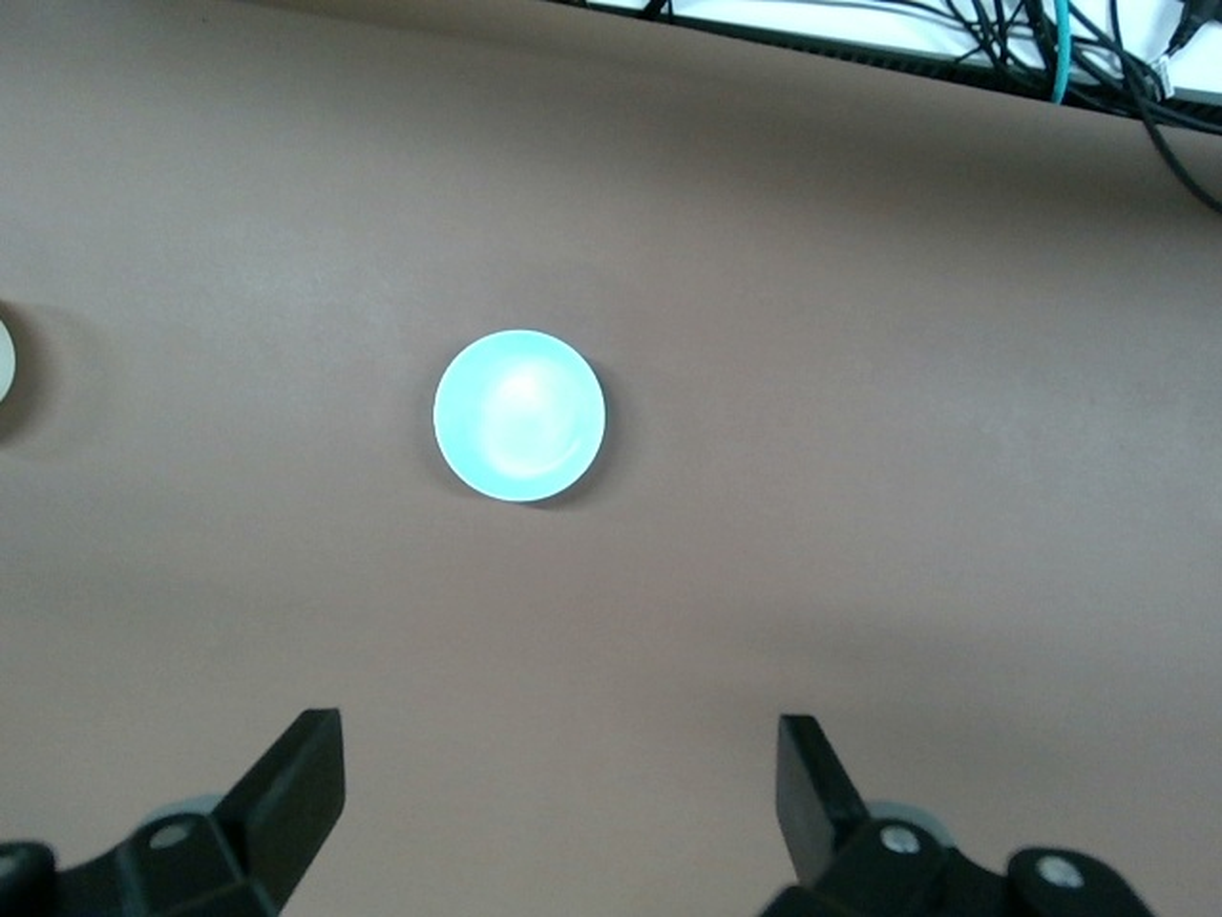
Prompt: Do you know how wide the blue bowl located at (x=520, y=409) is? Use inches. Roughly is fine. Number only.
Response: 5

